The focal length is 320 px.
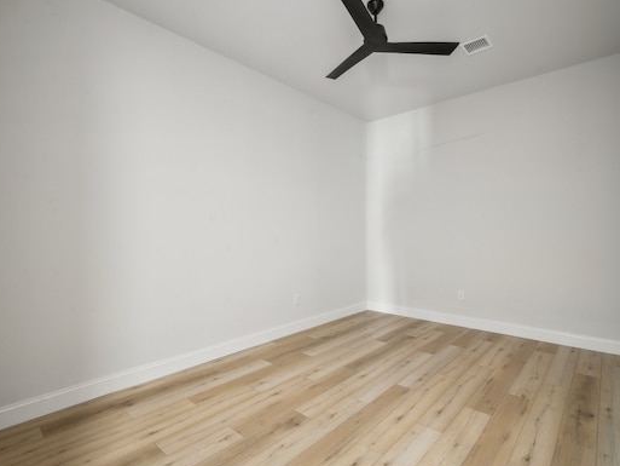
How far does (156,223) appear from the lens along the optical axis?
2.67 m

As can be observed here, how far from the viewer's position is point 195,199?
9.47 ft

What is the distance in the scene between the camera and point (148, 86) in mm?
2646

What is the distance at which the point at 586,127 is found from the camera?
9.77 feet

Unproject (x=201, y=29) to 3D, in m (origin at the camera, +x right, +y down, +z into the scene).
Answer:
(-0.89, -1.68, 2.74)

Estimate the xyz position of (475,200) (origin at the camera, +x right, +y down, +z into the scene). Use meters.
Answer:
(2.00, -0.39, 3.72)

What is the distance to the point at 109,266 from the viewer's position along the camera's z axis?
2.42 m

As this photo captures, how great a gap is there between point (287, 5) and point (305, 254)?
243 centimetres

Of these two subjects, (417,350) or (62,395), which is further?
(417,350)

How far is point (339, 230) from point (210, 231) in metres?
1.89

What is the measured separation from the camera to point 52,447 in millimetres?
1841

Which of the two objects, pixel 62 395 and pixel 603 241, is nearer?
pixel 62 395

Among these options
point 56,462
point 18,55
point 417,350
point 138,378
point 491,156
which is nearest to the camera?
point 56,462

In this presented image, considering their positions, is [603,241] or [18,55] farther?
[603,241]

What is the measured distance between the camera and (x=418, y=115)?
14.0 ft

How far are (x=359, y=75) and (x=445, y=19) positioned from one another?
3.49 ft

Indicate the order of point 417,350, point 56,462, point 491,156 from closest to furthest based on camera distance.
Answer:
1. point 56,462
2. point 417,350
3. point 491,156

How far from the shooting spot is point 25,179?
214 cm

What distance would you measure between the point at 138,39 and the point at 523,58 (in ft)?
11.2

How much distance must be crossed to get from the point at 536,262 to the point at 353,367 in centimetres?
228

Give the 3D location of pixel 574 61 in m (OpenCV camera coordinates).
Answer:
(2.58, -1.67, 2.97)

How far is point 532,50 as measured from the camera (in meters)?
2.83

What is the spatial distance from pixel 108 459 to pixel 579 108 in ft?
15.2
